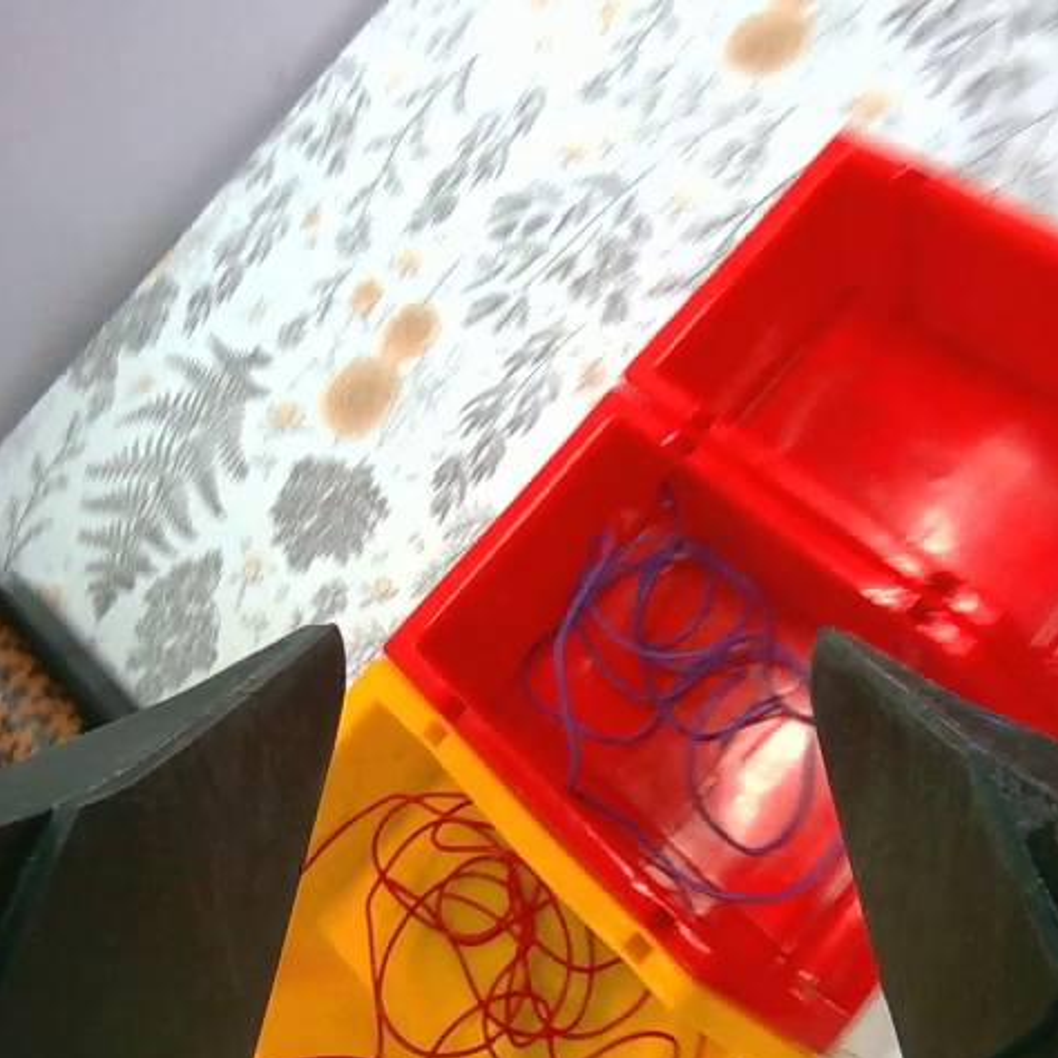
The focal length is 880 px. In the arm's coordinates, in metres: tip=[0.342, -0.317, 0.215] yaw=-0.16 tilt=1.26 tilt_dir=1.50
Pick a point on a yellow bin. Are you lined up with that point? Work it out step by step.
Yellow bin: at (391, 748)
Where the gripper would land if lowered straight down: (721, 776)
Gap right in the image ≈ -0.105 m
Gap up in the image ≈ 0.006 m
Image right, in the arm's axes = (cos(yaw), sin(yaw)) = (cos(-0.16), sin(-0.16)) = (0.987, -0.159)
Image up, in the arm's axes = (-sin(yaw), cos(yaw)) = (0.159, 0.987)
Move = gap right × image right + gap up × image up = -0.105 × (0.987, -0.159) + 0.006 × (0.159, 0.987) = (-0.103, 0.023) m
Target = tip + move = (0.342, -0.317) + (-0.103, 0.023) = (0.239, -0.294) m
Distance to move = √((-0.103)² + 0.023²) = 0.106 m
Lined up (within 0.02 m)? 0.106 ≥ 0.02, so no
